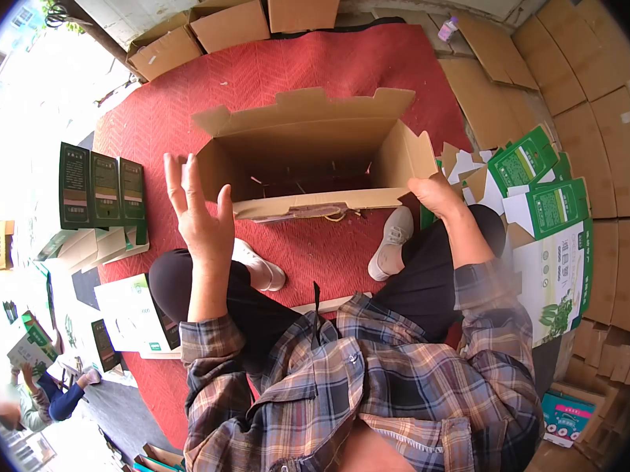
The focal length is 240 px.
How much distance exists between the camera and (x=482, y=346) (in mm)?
229

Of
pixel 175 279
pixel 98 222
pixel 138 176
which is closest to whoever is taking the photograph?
pixel 175 279

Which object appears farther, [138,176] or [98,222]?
[138,176]

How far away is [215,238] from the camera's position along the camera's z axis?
0.894ft

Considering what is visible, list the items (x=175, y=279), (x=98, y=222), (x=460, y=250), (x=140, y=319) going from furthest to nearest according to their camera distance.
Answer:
(x=140, y=319) → (x=98, y=222) → (x=175, y=279) → (x=460, y=250)

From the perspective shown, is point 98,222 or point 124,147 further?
point 124,147

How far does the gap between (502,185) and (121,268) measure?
54.37 inches

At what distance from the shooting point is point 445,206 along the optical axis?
318 mm

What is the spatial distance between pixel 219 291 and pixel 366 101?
14.06 inches

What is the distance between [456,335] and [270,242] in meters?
0.59

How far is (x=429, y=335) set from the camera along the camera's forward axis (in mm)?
393

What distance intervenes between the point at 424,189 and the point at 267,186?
53.2 centimetres

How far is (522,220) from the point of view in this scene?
46.8cm

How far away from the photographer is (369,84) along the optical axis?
2.331 feet

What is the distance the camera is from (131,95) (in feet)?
2.38

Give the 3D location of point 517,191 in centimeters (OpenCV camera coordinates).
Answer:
(55.6, -12.2, 47.9)

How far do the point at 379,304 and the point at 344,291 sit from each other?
0.32 meters

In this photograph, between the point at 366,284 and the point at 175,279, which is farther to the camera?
the point at 366,284

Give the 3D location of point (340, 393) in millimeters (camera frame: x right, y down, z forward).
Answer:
(28, 174, 224)

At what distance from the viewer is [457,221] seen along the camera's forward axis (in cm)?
30.7

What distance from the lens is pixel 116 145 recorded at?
2.531 feet

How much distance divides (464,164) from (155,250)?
1113mm

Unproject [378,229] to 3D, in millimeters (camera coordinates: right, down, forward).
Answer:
(201, -21, 743)
